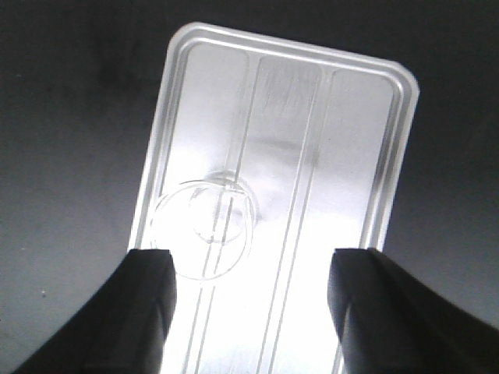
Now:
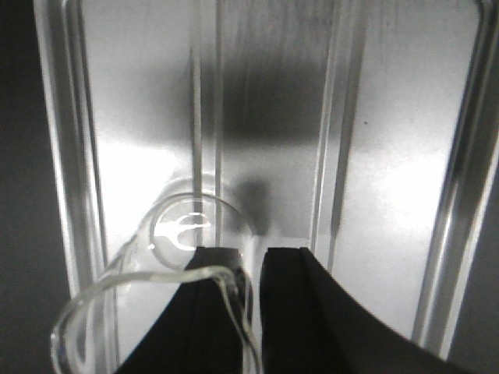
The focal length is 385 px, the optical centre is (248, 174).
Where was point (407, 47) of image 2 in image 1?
[354, 102]
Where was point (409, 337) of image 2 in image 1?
hidden
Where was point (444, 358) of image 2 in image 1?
hidden
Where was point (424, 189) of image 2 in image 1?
[360, 184]
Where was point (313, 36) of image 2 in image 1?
[306, 89]
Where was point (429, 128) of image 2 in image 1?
[364, 148]
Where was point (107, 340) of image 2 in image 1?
hidden
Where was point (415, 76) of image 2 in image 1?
[357, 118]
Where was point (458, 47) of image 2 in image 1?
[380, 106]
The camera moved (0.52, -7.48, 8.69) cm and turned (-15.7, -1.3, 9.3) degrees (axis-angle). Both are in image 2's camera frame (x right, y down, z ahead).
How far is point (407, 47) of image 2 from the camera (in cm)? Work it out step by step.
In image 1: (354, 102)
Lens distortion: small
With the camera's turn undone = (354, 102) rotated by (15.7, 1.3, -9.3) degrees = (351, -36)
Parallax in y = -36 - 47 = -83 px
Pixels from centre = -36 - 174 = -210 px
Depth = (focal length * move down - pixels from centre * move ahead) / parallax = (385 * (-7.48) - (-210) * 8.69) / (-83) = (-2879.8 - (-1824.9)) / (-83) = -1054.9 / (-83) = 12.7 cm
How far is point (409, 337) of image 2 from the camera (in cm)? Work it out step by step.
In image 1: hidden, so can't triangulate
Depth by eye ~ 16.2 cm
